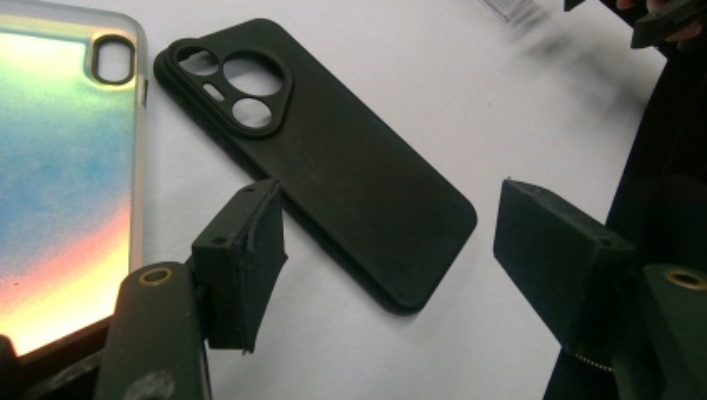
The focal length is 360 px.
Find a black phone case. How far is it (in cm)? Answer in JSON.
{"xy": [384, 212], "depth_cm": 16.7}
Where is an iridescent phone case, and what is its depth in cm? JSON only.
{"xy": [72, 109], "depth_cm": 14.6}
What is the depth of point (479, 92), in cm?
26.4
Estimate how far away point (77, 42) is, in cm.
16.1
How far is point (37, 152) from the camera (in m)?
0.133
